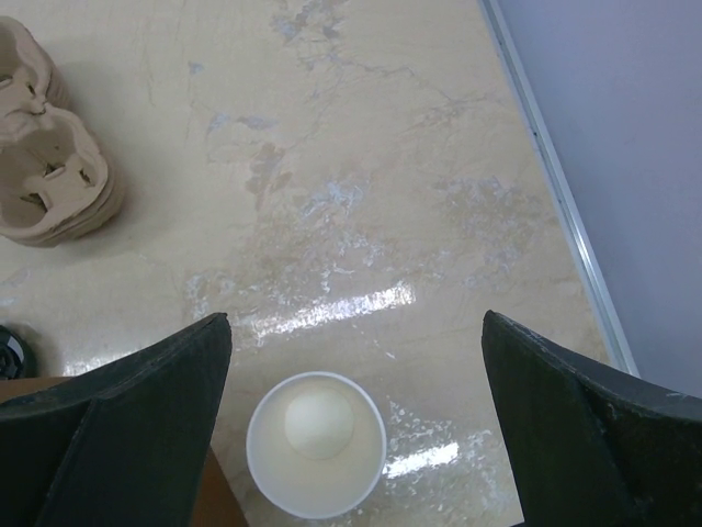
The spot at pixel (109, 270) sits 41.2 cm from the camera.
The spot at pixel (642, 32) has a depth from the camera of 37.0 cm.
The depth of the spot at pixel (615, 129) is 42.1 cm.
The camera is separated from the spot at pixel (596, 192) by 46.5 cm.
